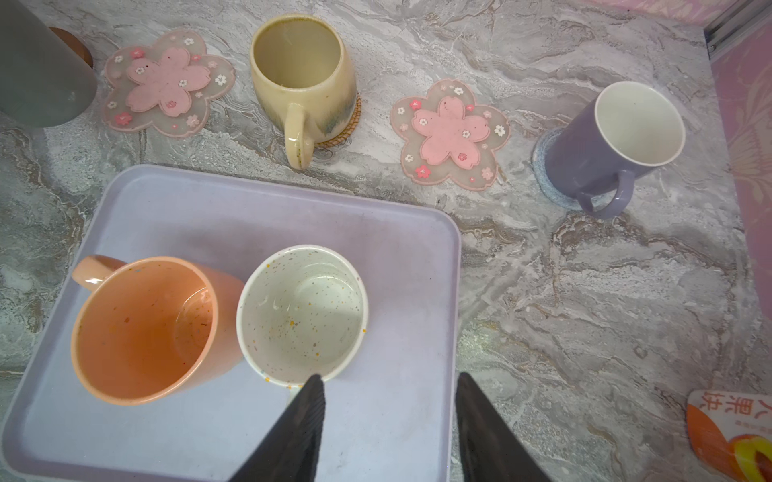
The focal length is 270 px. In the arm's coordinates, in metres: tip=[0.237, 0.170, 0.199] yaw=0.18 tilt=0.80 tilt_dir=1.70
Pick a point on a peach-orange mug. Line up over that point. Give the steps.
Peach-orange mug: pixel (141, 329)
Spot straight below the gripper: (377, 356)
Gap right in the image ≈ -0.193 m
Gap up in the image ≈ 0.019 m
Image right, in the arm's axes = (cos(yaw), sin(yaw)) = (cos(0.18), sin(0.18)) = (0.984, 0.179)
Image up, in the arm's axes = (-sin(yaw), cos(yaw)) = (-0.179, 0.984)
Move = gap right × image right + gap up × image up = -0.193 × (0.984, 0.179) + 0.019 × (-0.179, 0.984) = (-0.193, -0.016) m
Target = tip + move = (0.237, 0.170) + (-0.193, -0.016) = (0.044, 0.154) m
Length of the move = √((-0.193)² + (-0.016)²) = 0.194 m
Lined up already (within 0.02 m)? 0.194 ≥ 0.02, so no
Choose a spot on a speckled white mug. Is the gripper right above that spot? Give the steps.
Speckled white mug: pixel (303, 313)
Spot straight below the gripper: (377, 356)
Gap right in the image ≈ -0.075 m
Gap up in the image ≈ 0.036 m
Image right, in the arm's axes = (cos(yaw), sin(yaw)) = (cos(0.18), sin(0.18)) = (0.984, 0.179)
Image up, in the arm's axes = (-sin(yaw), cos(yaw)) = (-0.179, 0.984)
Move = gap right × image right + gap up × image up = -0.075 × (0.984, 0.179) + 0.036 × (-0.179, 0.984) = (-0.080, 0.022) m
Target = tip + move = (0.237, 0.170) + (-0.080, 0.022) = (0.157, 0.192) m
Length of the move = √((-0.080)² + 0.022²) = 0.083 m
Lined up (within 0.02 m)? 0.083 ≥ 0.02, so no
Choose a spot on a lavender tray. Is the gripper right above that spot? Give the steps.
Lavender tray: pixel (397, 439)
Spot straight below the gripper: (377, 356)
Gap right in the image ≈ 0.021 m
Gap up in the image ≈ -0.067 m
Image right, in the arm's axes = (cos(yaw), sin(yaw)) = (cos(0.18), sin(0.18)) = (0.984, 0.179)
Image up, in the arm's axes = (-sin(yaw), cos(yaw)) = (-0.179, 0.984)
Move = gap right × image right + gap up × image up = 0.021 × (0.984, 0.179) + (-0.067) × (-0.179, 0.984) = (0.033, -0.062) m
Target = tip + move = (0.237, 0.170) + (0.033, -0.062) = (0.270, 0.108) m
Length of the move = √(0.033² + (-0.062)²) = 0.070 m
Lined up (within 0.02 m)? 0.070 ≥ 0.02, so no
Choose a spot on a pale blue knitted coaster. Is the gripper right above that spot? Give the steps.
Pale blue knitted coaster: pixel (544, 180)
Spot straight below the gripper: (377, 356)
Gap right in the image ≈ 0.200 m
Gap up in the image ≈ 0.188 m
Image right, in the arm's axes = (cos(yaw), sin(yaw)) = (cos(0.18), sin(0.18)) = (0.984, 0.179)
Image up, in the arm's axes = (-sin(yaw), cos(yaw)) = (-0.179, 0.984)
Move = gap right × image right + gap up × image up = 0.200 × (0.984, 0.179) + 0.188 × (-0.179, 0.984) = (0.163, 0.221) m
Target = tip + move = (0.237, 0.170) + (0.163, 0.221) = (0.400, 0.391) m
Length of the move = √(0.163² + 0.221²) = 0.275 m
Lined up (within 0.02 m)? 0.275 ≥ 0.02, so no
